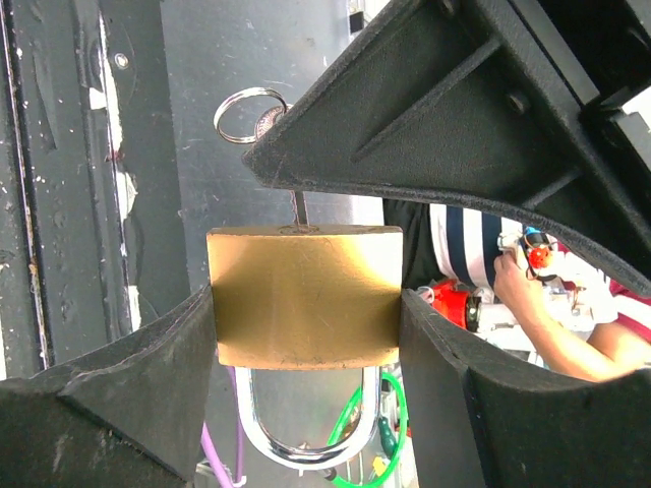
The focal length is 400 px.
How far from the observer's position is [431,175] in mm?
115

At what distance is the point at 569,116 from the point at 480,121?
0.073 feet

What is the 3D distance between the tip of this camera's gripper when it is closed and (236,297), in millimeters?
29

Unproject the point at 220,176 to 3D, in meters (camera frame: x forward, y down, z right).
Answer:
(0.429, -0.078, -0.116)

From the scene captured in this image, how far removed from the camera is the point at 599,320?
2.646ft

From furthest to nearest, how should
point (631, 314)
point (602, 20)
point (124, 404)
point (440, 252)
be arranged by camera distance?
point (440, 252) > point (631, 314) > point (602, 20) > point (124, 404)

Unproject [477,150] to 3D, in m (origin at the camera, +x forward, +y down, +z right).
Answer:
(0.110, -0.027, 0.041)

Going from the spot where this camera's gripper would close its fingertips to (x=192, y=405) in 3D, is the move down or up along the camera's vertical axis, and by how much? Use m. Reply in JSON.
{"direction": "down", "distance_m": 0.024}

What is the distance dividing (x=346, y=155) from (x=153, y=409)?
8.3cm

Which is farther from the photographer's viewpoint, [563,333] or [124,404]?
[563,333]

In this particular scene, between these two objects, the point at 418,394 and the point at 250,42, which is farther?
the point at 250,42

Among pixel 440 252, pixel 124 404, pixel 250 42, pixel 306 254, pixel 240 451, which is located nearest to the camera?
pixel 124 404

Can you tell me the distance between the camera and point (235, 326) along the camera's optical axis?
0.136 m

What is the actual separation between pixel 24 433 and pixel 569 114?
11.7 cm

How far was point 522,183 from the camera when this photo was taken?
4.33 inches

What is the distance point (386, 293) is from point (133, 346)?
0.078 m

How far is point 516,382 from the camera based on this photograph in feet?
0.216

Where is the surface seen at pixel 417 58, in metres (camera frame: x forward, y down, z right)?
(0.107, -0.051, 0.024)

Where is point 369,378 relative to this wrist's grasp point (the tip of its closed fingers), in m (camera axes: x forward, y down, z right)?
(0.000, 0.030, 0.022)

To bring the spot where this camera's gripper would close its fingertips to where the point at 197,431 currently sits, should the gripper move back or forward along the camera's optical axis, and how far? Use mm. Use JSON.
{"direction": "back", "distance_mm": 34}

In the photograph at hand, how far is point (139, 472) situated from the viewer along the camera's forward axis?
0.080 meters

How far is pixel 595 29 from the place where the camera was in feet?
0.314

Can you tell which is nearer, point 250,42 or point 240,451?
point 240,451

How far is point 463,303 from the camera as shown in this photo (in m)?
0.927

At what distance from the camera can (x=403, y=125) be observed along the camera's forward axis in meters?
0.109

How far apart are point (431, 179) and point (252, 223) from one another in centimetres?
37.4

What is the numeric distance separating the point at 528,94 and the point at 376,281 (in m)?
0.069
